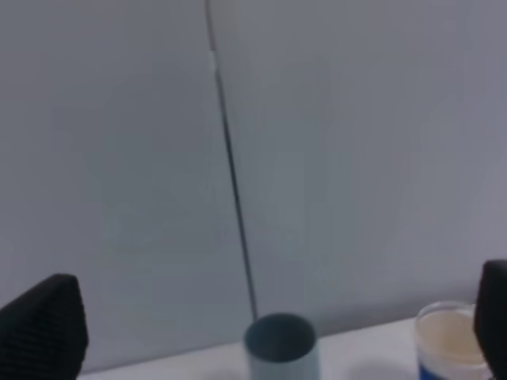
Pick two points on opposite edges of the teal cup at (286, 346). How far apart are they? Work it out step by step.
Physical span ≈ 6.4 cm
Edge pixels: (245, 346), (317, 346)
Apparent span = 317 − 245 = 72 px
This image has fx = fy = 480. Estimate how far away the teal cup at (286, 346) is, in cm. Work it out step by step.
Distance from the camera = focal length × physical span / apparent span = 480 × 6.4 / 72 = 42.7 cm
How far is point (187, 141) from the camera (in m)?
0.51
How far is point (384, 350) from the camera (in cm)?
56.7
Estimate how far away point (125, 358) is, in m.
0.59
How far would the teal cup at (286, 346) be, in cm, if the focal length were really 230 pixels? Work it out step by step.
Distance from the camera = focal length × physical span / apparent span = 230 × 6.4 / 72 = 20.4 cm
